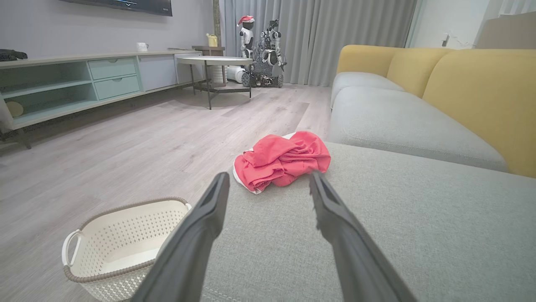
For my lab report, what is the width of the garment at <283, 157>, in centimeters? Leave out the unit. 10.8
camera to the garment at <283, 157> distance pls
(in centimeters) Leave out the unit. 39.6
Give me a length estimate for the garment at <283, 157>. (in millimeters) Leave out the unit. 191
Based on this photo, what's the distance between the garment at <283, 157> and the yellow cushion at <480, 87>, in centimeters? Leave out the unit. 108.1
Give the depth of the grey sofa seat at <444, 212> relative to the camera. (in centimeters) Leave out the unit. 32.1
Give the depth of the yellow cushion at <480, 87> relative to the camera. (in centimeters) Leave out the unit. 86.3
